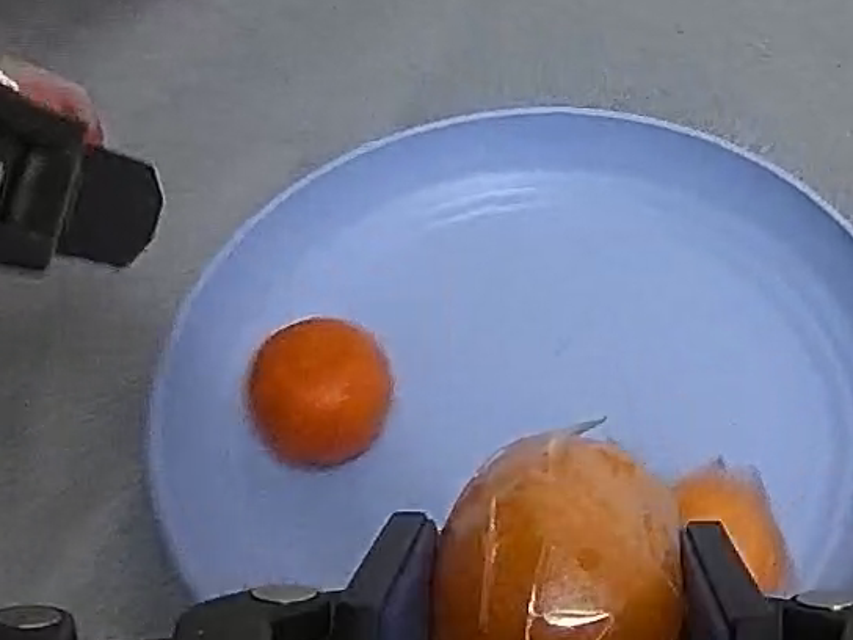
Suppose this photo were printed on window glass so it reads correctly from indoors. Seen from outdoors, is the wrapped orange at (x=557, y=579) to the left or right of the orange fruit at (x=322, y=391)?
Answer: left
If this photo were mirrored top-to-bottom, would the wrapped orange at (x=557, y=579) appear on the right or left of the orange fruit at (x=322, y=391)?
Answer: right
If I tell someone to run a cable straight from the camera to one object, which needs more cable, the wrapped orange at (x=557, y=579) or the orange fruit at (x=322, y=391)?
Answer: the orange fruit
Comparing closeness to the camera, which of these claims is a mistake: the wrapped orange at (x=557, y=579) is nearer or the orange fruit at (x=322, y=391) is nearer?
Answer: the orange fruit is nearer
